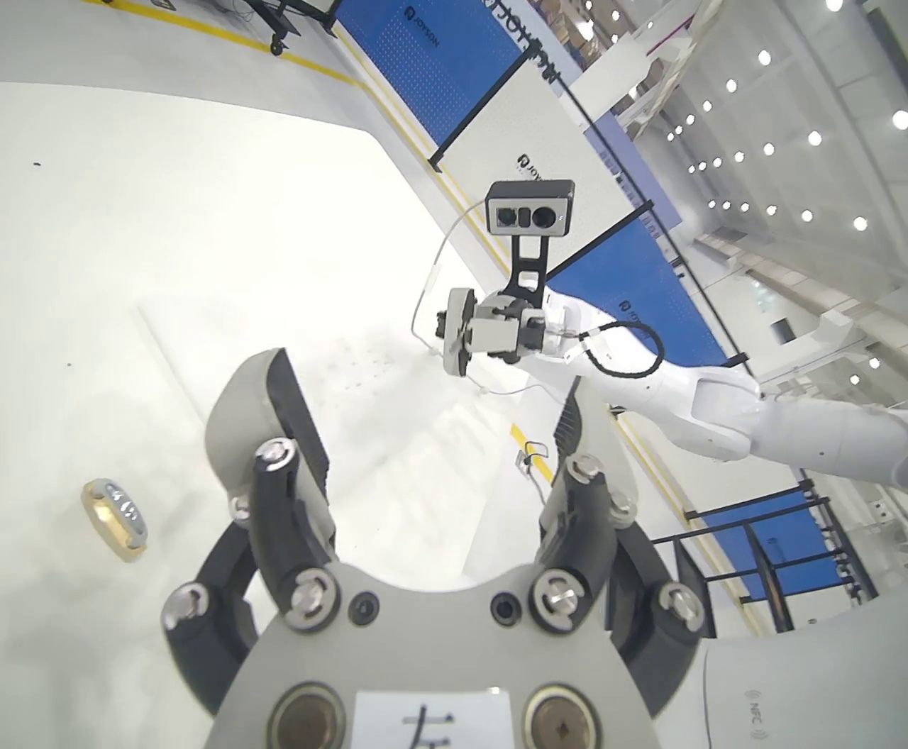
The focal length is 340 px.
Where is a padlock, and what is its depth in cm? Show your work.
Position in the image: (113, 517)
Edge pixels: (97, 531), (135, 505)
Size in the image = sqrt((135 - 97)**2 + (531 - 505)**2) = 46 px
Physical size ~ 2.3 cm
Distance from the camera = focal length * physical size / size in the image = 340 * 2.3 / 46 = 17.0 cm
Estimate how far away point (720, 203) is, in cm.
584.3
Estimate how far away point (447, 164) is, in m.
2.908
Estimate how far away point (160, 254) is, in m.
0.263
